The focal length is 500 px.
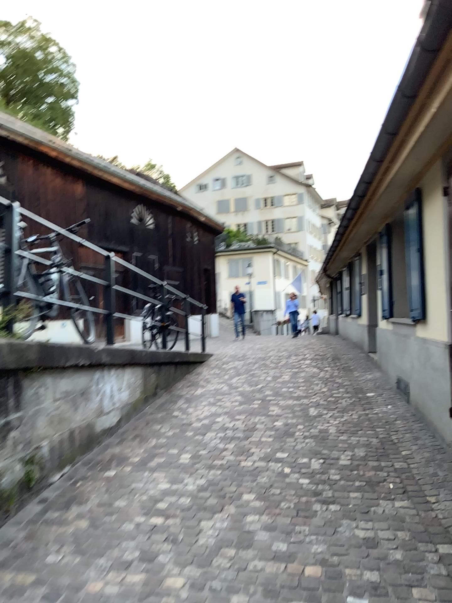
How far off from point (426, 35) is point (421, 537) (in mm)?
2708

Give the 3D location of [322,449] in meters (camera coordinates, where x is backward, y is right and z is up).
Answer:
(-4.18, 0.81, -1.29)

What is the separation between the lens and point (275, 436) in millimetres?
4609

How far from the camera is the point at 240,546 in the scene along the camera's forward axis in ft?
8.95

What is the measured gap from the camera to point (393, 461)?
12.7 ft

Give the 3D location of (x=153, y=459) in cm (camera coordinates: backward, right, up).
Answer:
(-409, -59, -134)

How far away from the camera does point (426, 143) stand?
3.76 meters

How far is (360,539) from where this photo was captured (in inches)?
109

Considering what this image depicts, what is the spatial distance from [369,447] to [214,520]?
1.74m

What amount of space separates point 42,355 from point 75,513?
1.09 m

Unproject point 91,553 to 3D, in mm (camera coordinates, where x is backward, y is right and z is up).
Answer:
(-2676, -711, -1379)

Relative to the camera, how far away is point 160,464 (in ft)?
13.0

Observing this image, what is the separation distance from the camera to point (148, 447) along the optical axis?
173 inches

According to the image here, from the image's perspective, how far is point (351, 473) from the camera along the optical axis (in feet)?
12.0

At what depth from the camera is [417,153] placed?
13.1 ft

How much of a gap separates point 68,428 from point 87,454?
0.40 meters
